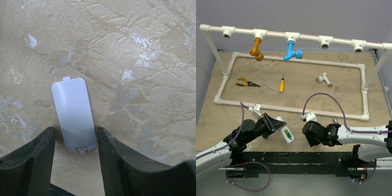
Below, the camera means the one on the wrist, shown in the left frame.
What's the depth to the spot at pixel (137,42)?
13.4 cm.
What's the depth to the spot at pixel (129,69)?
14.0 cm.
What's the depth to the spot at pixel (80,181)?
16.7 cm.
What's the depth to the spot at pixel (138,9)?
12.8 cm.
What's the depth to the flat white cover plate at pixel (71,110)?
14.2 cm.
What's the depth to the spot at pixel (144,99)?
14.8 cm.
